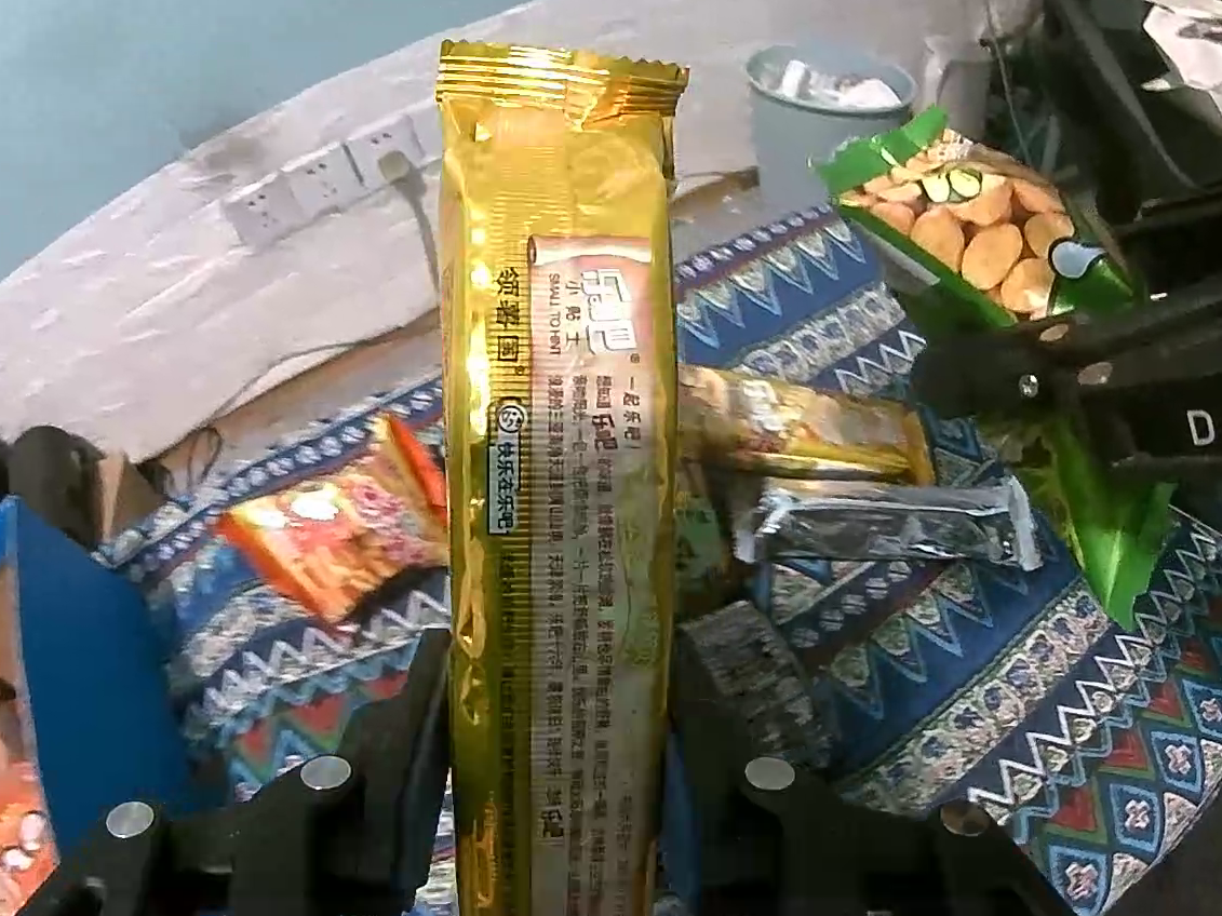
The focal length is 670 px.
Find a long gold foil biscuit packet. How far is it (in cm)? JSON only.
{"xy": [558, 506], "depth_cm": 8.6}
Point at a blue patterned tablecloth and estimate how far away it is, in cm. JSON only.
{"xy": [1033, 722], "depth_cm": 20.7}
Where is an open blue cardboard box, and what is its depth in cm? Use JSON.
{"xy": [37, 614], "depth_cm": 22.3}
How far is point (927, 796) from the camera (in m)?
0.21
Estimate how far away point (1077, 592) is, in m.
0.23
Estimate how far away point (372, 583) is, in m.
0.27
